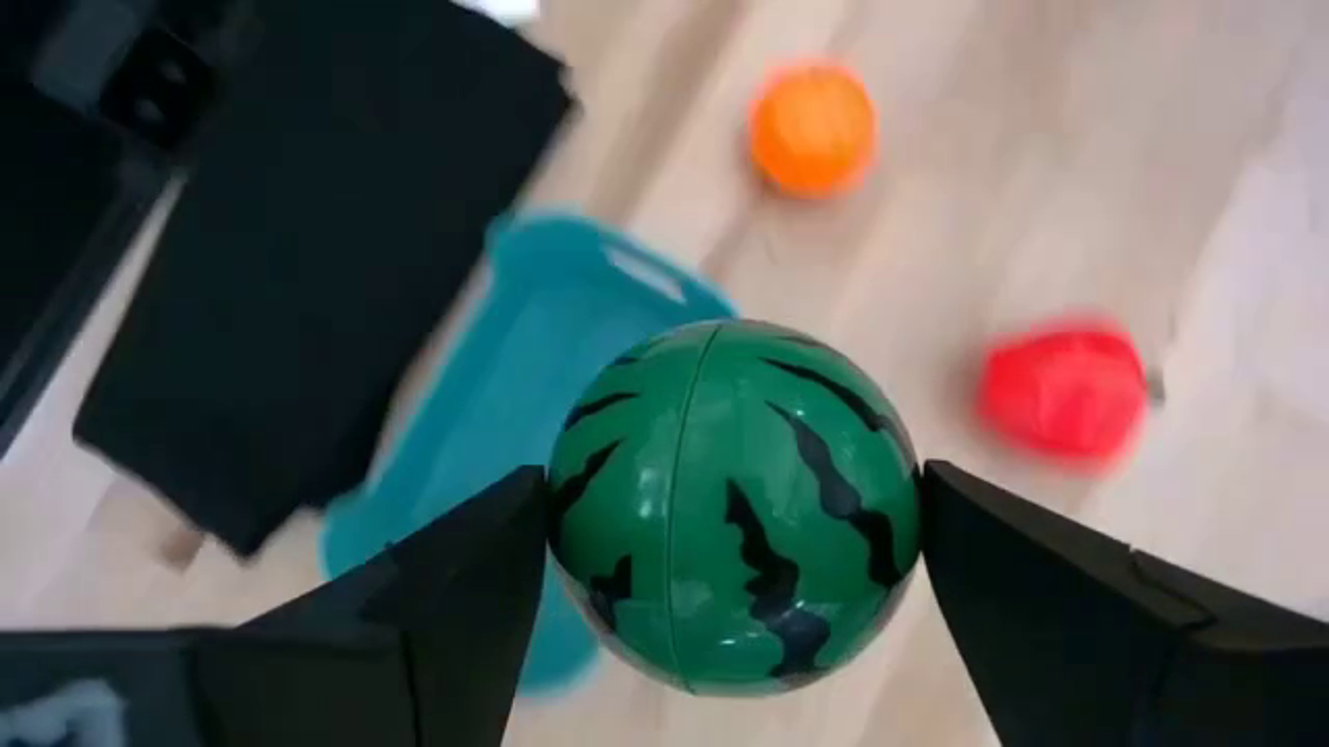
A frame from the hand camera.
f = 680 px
The green ball at (736, 505) width?
[A] 2.5cm [B] 1.1cm [C] 5.3cm [D] 11.5cm
Answer: C
Do you know how wide the orange ball at (815, 117) is?
[A] 9.6cm [B] 4.9cm
Answer: B
quick check: the green ball at (736, 505) or the orange ball at (815, 117) closer to cam?
[A] the green ball [B] the orange ball
Answer: A
what is distance between the teal container at (588, 293) and the orange ball at (815, 117)
[A] 22.2cm [B] 5.9cm [C] 11.4cm
Answer: C
Say the depth of the teal container at (588, 293).
[A] 68.8cm [B] 18.1cm [C] 44.1cm [D] 28.3cm
Answer: D
